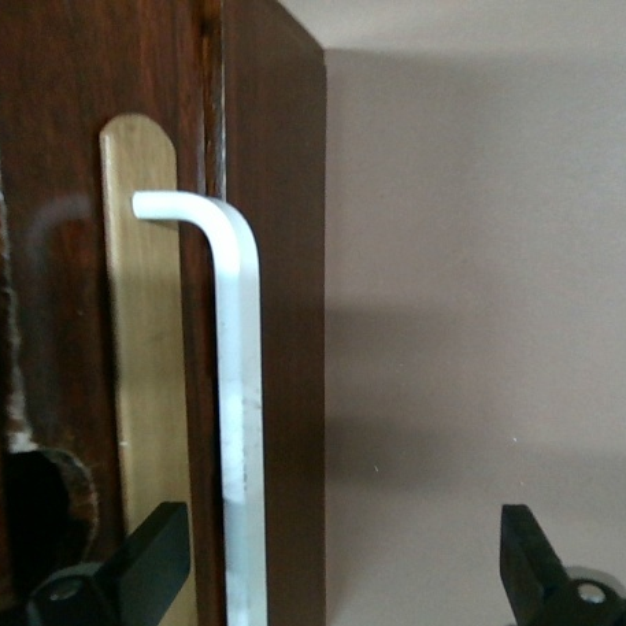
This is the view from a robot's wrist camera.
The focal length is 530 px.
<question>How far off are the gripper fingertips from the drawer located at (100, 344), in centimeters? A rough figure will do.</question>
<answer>About 9 cm straight-line.</answer>
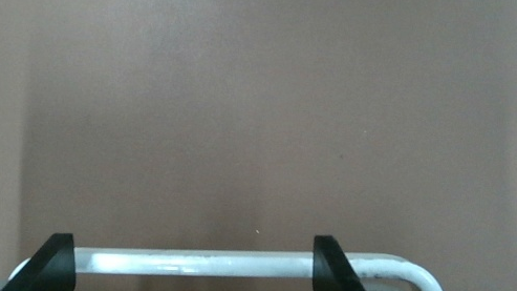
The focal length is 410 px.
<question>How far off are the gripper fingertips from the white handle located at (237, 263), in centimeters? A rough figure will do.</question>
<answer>About 2 cm straight-line.</answer>
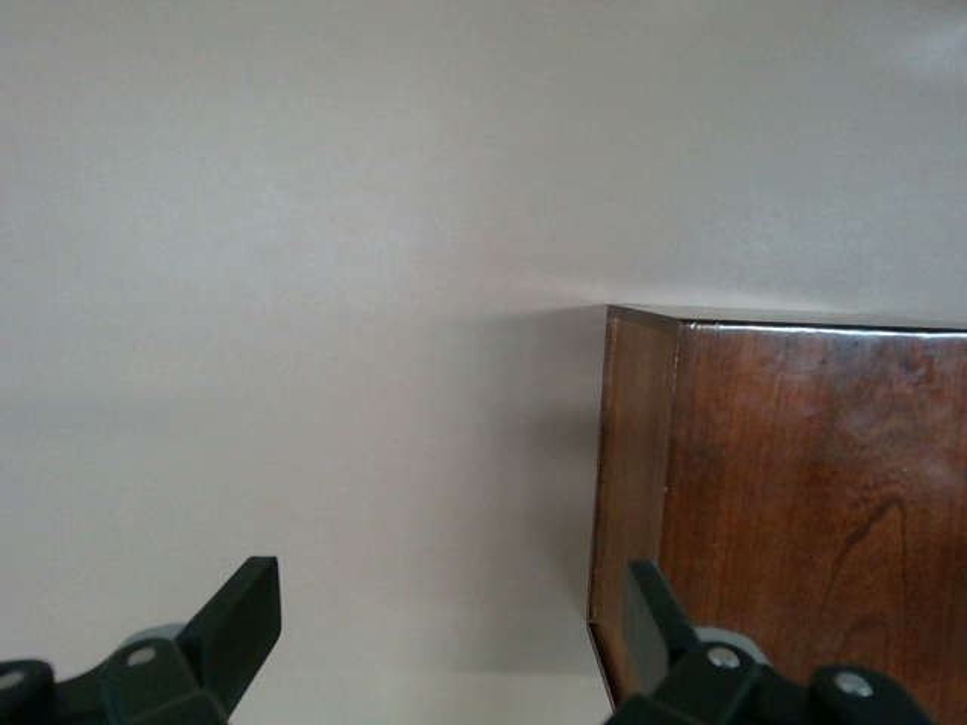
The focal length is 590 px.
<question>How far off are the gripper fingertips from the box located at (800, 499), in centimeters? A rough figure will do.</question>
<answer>About 32 cm straight-line.</answer>
